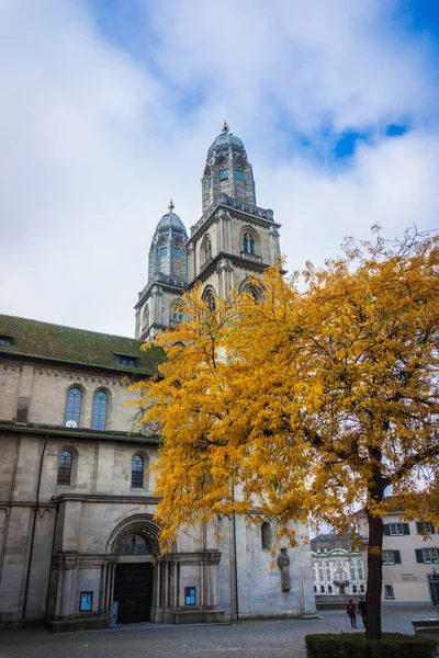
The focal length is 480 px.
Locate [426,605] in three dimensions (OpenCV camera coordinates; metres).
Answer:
(18.96, 25.39, 44.16)

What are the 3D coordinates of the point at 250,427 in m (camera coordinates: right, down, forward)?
(0.87, 2.72, 13.35)

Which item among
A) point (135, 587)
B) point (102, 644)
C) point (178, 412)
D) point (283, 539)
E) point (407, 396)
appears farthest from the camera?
point (283, 539)

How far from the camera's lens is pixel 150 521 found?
2617 cm

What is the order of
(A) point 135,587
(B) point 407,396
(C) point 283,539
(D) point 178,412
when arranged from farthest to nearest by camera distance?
(C) point 283,539, (A) point 135,587, (D) point 178,412, (B) point 407,396

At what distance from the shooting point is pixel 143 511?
26078 mm

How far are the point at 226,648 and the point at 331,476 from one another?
9.86 meters

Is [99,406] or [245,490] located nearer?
[245,490]

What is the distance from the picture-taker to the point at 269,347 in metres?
13.7

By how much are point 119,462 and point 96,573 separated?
6.02 m

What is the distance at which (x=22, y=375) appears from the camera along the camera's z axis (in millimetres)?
28453

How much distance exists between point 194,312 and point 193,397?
4.37 meters

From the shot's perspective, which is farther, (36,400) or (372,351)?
(36,400)

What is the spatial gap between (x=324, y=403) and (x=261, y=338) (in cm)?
289

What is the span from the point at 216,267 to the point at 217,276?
3.07ft

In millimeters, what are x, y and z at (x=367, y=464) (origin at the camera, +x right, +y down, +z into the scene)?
(3643, 3345, 11891)

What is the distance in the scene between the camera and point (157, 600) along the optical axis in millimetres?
25438

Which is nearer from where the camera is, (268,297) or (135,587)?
(268,297)

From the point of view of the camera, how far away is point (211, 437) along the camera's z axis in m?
14.6

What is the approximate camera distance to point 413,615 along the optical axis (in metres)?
33.4

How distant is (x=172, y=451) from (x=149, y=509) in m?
13.2

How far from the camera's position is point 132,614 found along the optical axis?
2517 cm

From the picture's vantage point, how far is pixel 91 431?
1126 inches
